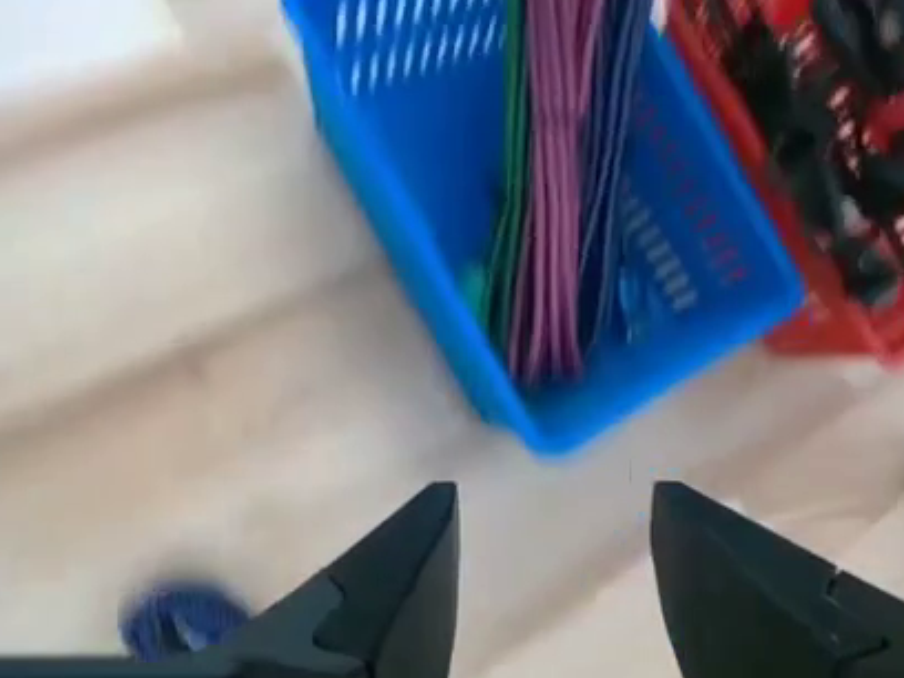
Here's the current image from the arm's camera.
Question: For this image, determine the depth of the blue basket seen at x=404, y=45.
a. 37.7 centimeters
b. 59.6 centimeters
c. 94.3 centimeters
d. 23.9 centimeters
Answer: d. 23.9 centimeters

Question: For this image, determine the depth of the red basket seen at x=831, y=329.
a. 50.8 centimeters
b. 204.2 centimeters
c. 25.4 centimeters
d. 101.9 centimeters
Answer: c. 25.4 centimeters

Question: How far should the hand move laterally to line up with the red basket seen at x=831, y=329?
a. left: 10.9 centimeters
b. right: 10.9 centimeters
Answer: b. right: 10.9 centimeters

